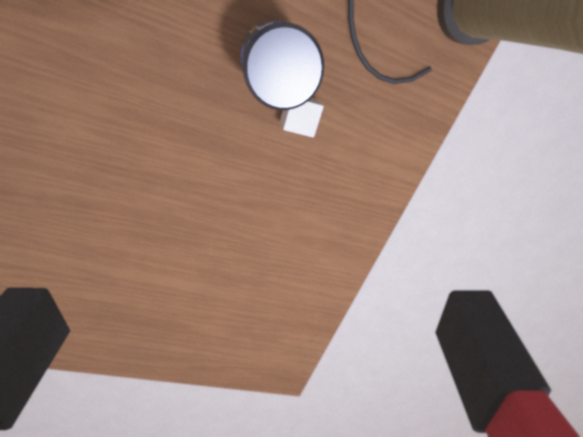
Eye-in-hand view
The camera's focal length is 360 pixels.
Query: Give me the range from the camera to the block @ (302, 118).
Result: 420mm
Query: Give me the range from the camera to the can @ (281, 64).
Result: 320mm
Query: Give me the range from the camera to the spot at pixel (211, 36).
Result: 399mm
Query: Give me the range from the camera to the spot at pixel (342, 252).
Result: 570mm
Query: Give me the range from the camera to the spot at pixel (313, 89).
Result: 335mm
